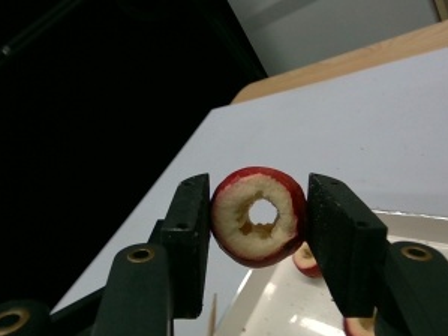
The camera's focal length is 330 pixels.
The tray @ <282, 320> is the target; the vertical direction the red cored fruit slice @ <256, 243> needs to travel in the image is down.
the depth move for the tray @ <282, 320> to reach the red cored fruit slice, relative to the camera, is closer
